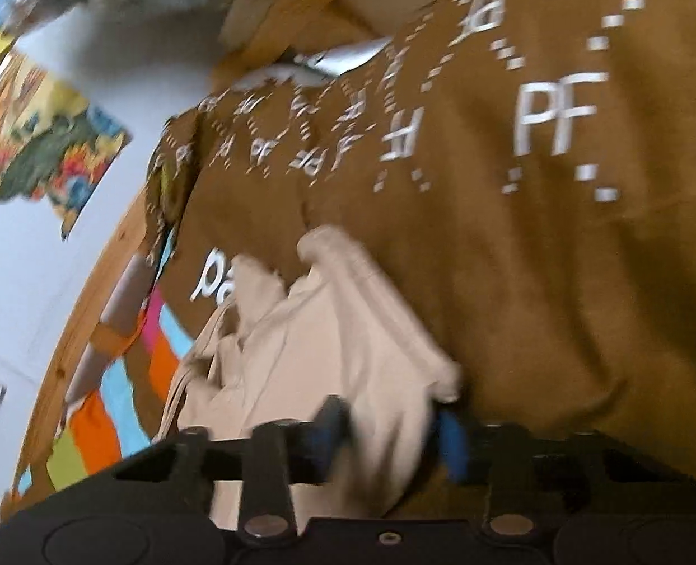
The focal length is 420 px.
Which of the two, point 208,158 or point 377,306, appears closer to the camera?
point 377,306

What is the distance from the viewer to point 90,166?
2.154 feet

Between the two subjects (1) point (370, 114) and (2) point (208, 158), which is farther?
(2) point (208, 158)

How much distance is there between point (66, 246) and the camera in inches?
26.16

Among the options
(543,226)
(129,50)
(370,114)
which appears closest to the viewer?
(543,226)

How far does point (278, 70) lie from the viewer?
1.717 feet

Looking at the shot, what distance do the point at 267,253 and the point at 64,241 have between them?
53.4cm

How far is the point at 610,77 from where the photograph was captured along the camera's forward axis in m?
0.089

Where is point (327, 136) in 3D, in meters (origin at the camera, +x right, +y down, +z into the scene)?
(-0.021, -0.132, 0.363)

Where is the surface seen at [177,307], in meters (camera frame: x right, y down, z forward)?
(-0.227, 0.031, 0.525)

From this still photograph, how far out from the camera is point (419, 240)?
192 mm

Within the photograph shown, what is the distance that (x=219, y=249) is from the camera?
500mm

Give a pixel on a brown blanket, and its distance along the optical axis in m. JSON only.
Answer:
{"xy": [608, 254], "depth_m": 0.100}

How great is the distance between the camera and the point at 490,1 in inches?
5.56

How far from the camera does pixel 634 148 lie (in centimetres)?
8.5

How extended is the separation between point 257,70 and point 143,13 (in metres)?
0.219

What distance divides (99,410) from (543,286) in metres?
0.717

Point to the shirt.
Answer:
(341, 332)

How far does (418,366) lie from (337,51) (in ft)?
1.281
